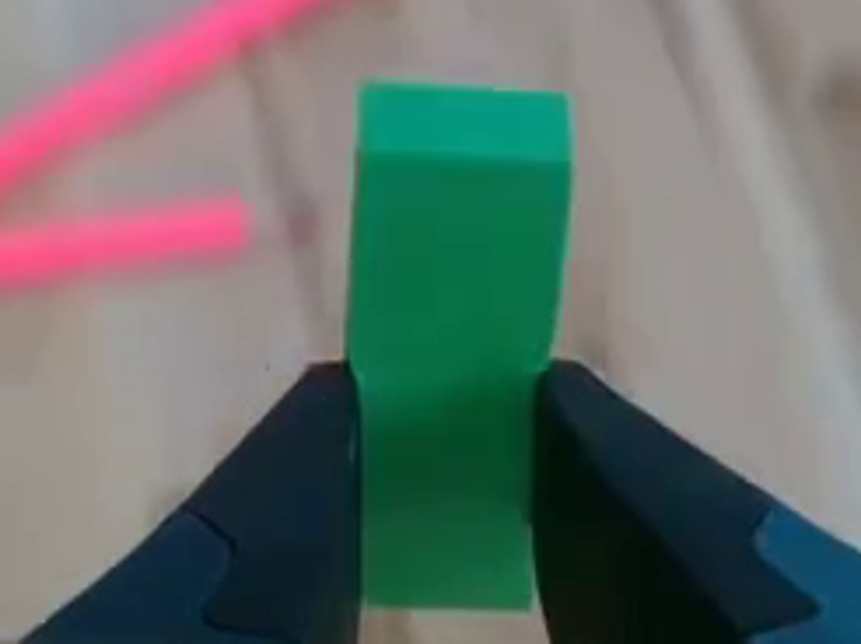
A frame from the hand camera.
How much is the width of the green eraser at (456, 344), in cm? Just the number.
1.8

How much does the green eraser at (456, 344) measure along its longest side, in cm? Just the number.
4.8

what is distance of the green eraser at (456, 344) to the camera
[cm] Just the number.
9.9

